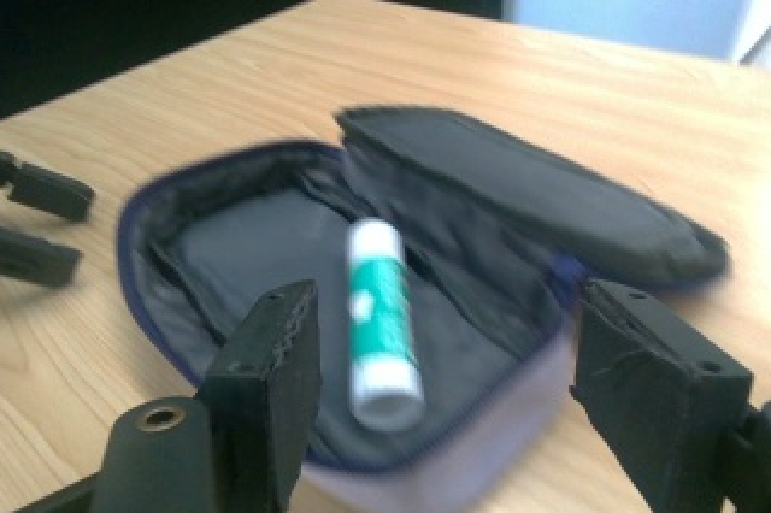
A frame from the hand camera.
* **real distance the pouch at (222, 254) to the glue stick at (381, 321):** 11.3 centimetres
* **lens-to-pouch at (222, 254) distance:** 26.9 centimetres
* **the glue stick at (381, 321) width across:** 2.4 centimetres
* **the glue stick at (381, 321) z-depth:** 20.2 centimetres
